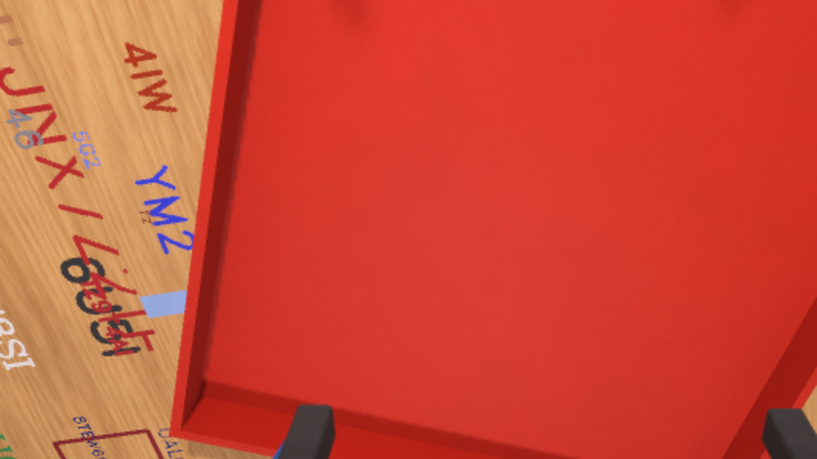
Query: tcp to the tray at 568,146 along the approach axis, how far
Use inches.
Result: The tray at 568,146: 4 inches.
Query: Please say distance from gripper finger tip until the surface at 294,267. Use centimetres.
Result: The gap is 13 centimetres.
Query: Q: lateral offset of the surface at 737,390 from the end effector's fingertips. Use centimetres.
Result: Maybe 8 centimetres right.
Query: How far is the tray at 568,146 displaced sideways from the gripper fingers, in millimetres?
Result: Looks like 12 millimetres right.
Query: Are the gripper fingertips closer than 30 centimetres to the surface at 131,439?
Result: yes
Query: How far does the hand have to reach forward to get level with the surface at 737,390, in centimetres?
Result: 10 centimetres from the fingertips.
